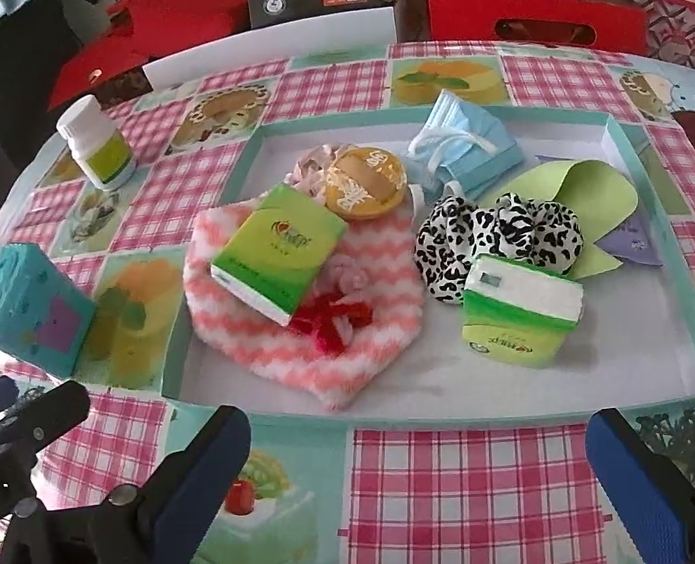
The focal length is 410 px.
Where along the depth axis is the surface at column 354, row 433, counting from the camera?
193 mm.
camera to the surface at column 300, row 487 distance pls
182 mm.
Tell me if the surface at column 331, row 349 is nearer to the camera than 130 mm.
No.
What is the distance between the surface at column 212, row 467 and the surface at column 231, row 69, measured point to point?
515 mm.
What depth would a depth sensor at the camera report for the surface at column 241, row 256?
188 mm.
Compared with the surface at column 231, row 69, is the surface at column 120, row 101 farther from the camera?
Yes.
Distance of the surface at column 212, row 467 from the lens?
83 mm.
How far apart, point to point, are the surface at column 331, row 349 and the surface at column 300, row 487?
73 mm.
